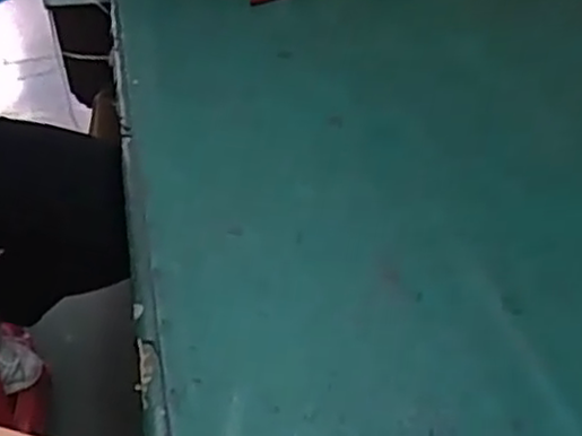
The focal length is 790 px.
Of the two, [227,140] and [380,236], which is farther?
[227,140]

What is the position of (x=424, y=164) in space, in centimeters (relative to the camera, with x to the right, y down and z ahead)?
(11.6, -4.8, 71.6)

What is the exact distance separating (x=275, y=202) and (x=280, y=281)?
0.328ft

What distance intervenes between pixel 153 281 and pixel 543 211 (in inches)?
12.27

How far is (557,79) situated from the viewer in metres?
0.797

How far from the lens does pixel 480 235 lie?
62.8 cm

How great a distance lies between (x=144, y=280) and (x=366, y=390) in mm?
183

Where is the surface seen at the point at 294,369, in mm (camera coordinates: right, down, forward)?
(1, 97, 513)

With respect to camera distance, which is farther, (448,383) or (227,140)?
(227,140)

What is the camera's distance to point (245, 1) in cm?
101.0

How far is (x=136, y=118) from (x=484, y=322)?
1.324 feet

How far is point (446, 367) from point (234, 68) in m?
0.478

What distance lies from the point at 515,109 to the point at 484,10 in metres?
0.254

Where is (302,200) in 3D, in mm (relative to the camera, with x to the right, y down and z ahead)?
(8, -15, 669)

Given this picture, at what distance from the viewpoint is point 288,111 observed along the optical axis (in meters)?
0.810

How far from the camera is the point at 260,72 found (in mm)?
869

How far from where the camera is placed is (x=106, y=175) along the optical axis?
1.018 m

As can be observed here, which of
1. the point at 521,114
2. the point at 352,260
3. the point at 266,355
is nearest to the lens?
the point at 266,355

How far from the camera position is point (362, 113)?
0.782m

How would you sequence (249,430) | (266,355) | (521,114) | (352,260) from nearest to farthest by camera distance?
(249,430)
(266,355)
(352,260)
(521,114)

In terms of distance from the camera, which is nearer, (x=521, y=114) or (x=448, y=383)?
(x=448, y=383)

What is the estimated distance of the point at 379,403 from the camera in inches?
19.40

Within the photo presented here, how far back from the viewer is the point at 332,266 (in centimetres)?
59.5
